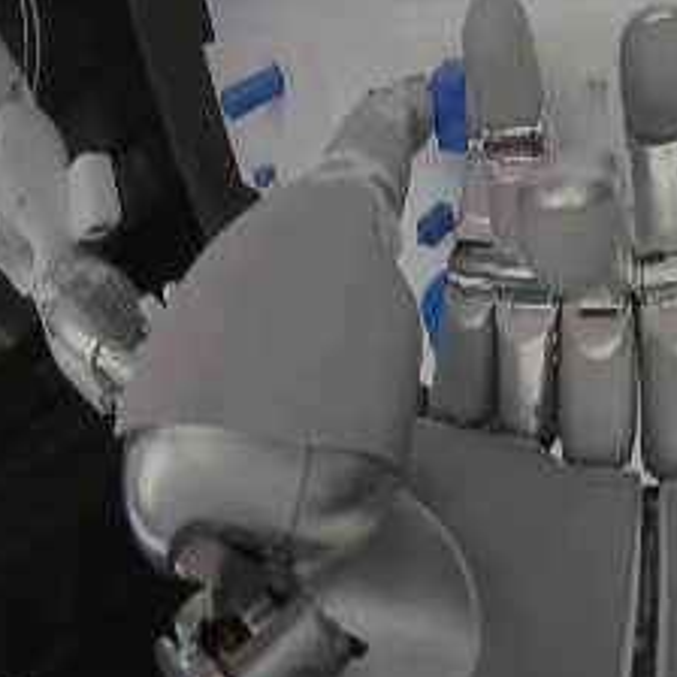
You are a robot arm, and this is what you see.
Which would the camera see as farther away: point x=346, y=80 or point x=101, y=494?
Answer:
Point x=101, y=494.
how far past point x=343, y=74 is point x=188, y=40, depth-wise
Answer:
0.161 m.
Say the depth of point x=152, y=593.
Answer:
0.809 m.
